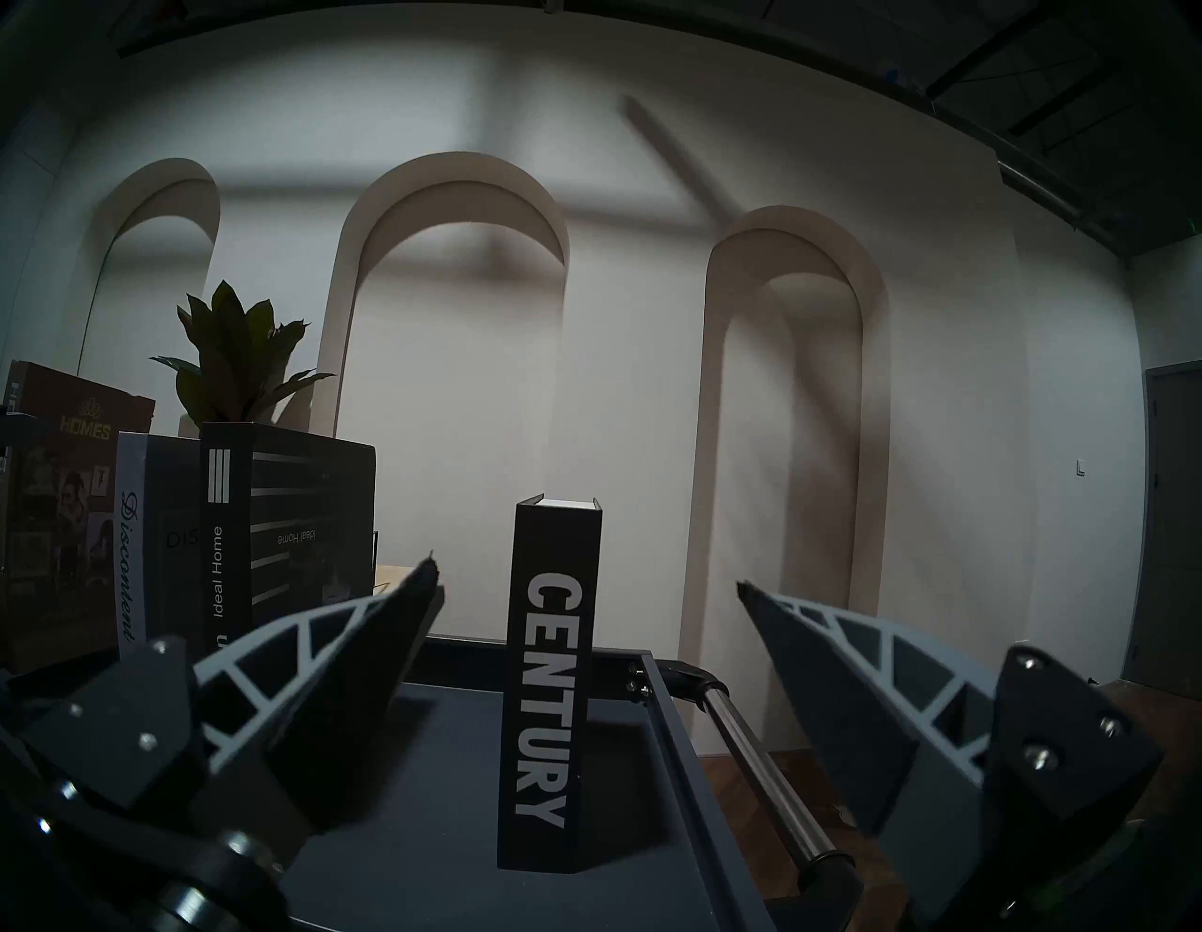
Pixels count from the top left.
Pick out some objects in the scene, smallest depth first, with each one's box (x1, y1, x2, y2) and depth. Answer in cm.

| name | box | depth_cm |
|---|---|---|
| gray book | [113, 432, 204, 662] | 23.9 |
| black book | [497, 496, 602, 873] | 24.0 |
| black book | [200, 422, 375, 652] | 26.4 |
| green potted plant | [152, 281, 333, 427] | 120.8 |

